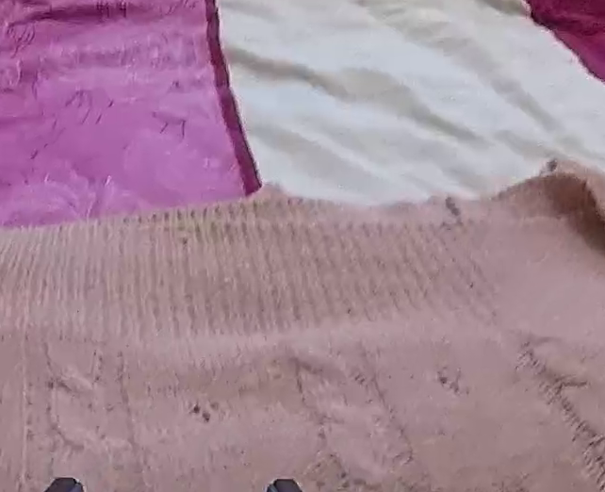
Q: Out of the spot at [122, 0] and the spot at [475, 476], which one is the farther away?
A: The spot at [122, 0] is further away.
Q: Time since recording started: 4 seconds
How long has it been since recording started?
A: 4 seconds
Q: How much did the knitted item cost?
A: The photo doesn't show a price, so I can't tell what it cost.
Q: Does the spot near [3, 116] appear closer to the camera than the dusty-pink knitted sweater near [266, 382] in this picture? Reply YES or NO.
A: NO
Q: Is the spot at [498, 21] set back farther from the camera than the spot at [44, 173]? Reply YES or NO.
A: YES
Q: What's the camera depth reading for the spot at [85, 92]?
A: Somewhere near 393 millimetres.
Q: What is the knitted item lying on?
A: It is lying on a piece of fabric with purple-pink and off-white sections.
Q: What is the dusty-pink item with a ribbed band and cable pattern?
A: A knitted garment, likely a sweater
